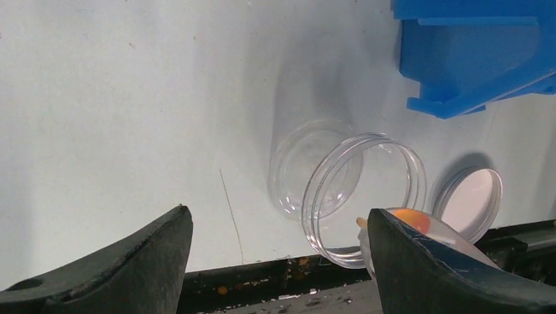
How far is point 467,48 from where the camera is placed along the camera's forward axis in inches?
8.16

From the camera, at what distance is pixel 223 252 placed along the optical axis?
25.2 cm

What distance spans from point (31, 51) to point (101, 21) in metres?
0.034

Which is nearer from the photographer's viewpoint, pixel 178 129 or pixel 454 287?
pixel 454 287

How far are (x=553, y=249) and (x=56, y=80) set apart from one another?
56.7cm

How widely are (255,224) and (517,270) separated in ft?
1.225

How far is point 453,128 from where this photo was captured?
31.8 centimetres

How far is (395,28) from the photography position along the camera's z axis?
259 millimetres

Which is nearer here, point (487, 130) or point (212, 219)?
point (212, 219)

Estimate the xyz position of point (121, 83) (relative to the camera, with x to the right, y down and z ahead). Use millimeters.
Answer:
(-81, -38, 194)

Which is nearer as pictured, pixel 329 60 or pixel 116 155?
pixel 116 155

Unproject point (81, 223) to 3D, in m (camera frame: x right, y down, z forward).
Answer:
(-0.110, 0.037, 0.205)

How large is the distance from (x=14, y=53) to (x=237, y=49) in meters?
0.108

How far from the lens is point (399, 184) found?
0.309 metres

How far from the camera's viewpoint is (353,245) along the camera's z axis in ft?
1.004

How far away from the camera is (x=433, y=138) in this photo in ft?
1.018

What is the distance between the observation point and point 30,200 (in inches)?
7.51
